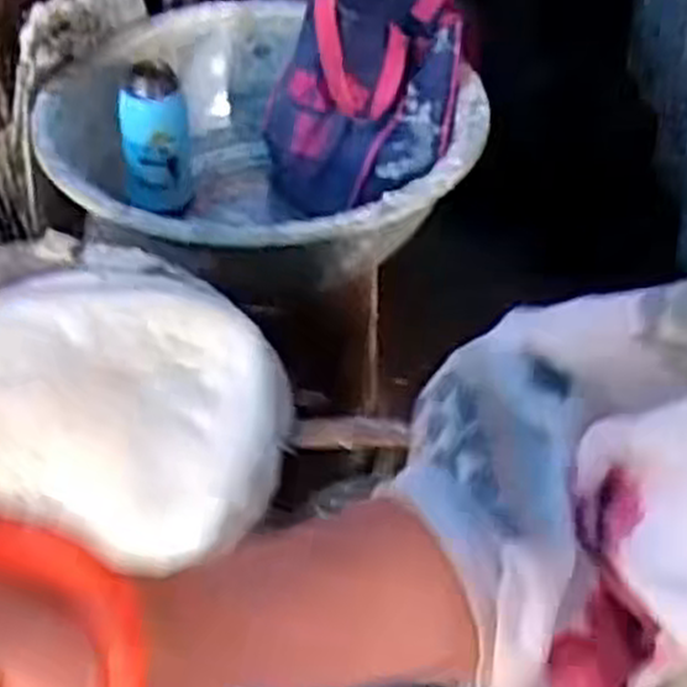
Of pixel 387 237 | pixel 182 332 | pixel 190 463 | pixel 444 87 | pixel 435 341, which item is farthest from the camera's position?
pixel 435 341

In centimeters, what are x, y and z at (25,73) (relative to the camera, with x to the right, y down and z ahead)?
(-35.3, -30.0, 105.5)

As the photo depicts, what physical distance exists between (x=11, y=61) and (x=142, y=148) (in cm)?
21.7

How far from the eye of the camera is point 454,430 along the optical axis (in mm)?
344

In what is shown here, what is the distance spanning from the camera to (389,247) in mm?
1053

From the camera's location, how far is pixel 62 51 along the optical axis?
1.087 m

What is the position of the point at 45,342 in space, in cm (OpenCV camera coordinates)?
(-22.8, 0.0, 73.1)

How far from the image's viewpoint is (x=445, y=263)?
6.748 feet

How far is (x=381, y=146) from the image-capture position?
113.2 centimetres

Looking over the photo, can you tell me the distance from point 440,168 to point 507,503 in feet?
2.367

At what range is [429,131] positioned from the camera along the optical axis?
1152 mm

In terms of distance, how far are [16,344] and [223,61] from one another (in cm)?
65.8

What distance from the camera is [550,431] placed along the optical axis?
354mm

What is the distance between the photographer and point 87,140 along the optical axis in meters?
1.113

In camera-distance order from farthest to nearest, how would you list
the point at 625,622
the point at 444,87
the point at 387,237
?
1. the point at 444,87
2. the point at 387,237
3. the point at 625,622

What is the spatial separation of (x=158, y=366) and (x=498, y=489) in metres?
0.432

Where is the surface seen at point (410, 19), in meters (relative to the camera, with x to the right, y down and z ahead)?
(0.079, -0.385, 1.163)

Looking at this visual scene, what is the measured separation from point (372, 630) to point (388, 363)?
1.951 meters

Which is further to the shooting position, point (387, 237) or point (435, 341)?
point (435, 341)

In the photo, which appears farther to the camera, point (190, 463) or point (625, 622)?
point (190, 463)

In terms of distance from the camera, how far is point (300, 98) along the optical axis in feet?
3.714

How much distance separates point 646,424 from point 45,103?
35.05 inches

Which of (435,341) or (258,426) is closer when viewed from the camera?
(258,426)
